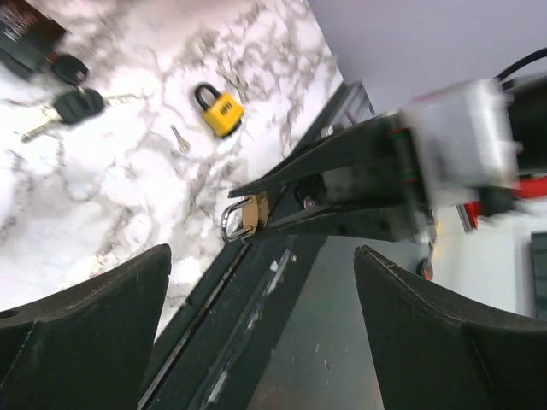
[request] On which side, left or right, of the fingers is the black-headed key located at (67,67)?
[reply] Left
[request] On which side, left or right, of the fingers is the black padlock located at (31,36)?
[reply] Left
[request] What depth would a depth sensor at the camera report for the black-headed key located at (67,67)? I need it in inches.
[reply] 11.4 inches
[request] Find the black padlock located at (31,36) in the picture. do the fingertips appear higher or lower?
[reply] Lower
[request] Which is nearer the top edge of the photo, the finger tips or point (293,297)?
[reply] The finger tips
